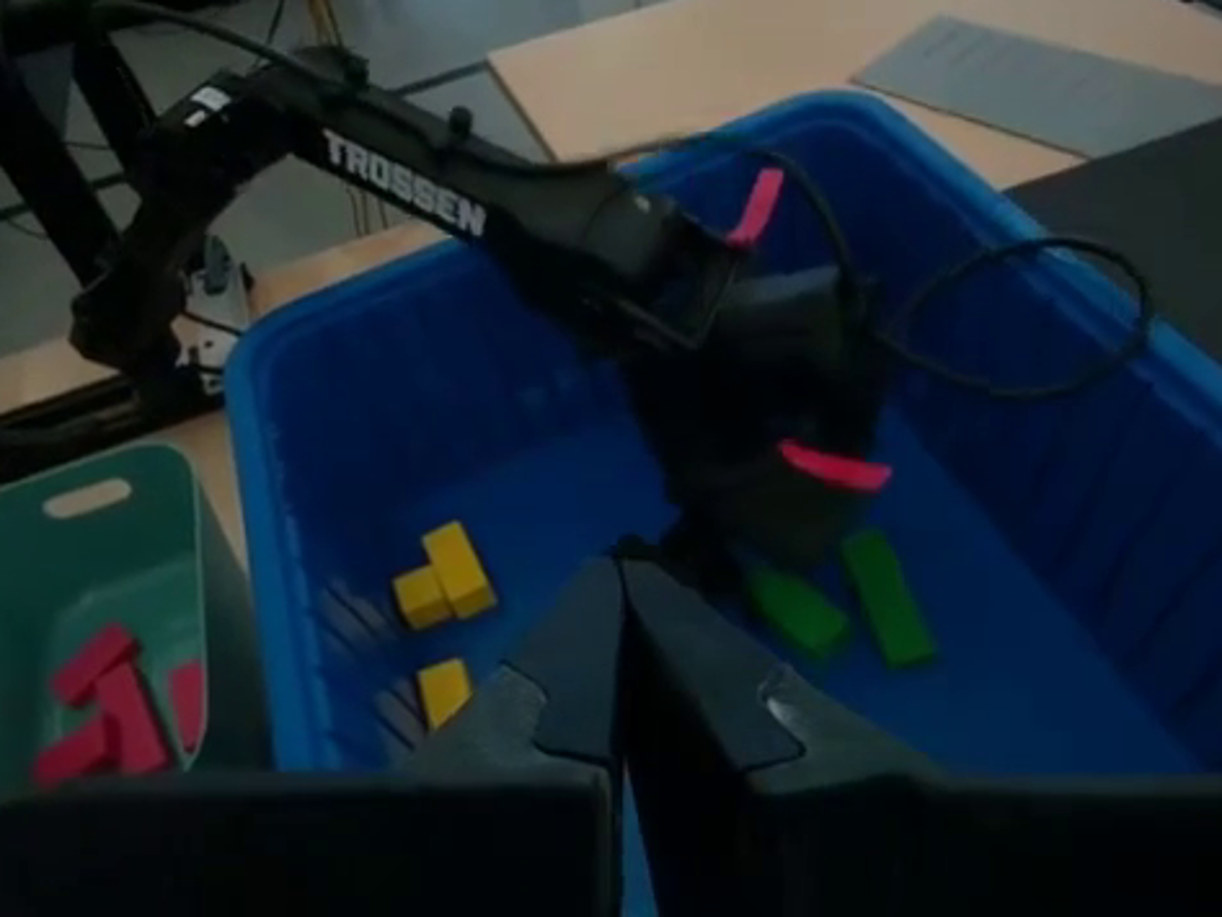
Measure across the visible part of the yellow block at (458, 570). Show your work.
Actual span ≈ 6.6 cm
Edge pixels: (439, 527), (477, 612)
Span in pixels = sqrt((477 - 439)^2 + (612 - 527)^2) = 93 px
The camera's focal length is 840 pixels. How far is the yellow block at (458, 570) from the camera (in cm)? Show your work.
Distance from the camera = focal length * actual span / span in pixels = 840 * 6.6 / 93 = 59.6 cm
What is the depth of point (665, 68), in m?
0.99
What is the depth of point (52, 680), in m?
0.60
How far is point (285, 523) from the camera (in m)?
0.43
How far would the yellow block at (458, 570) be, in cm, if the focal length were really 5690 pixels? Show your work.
Distance from the camera = focal length * actual span / span in pixels = 5690 * 6.6 / 93 = 403.8 cm
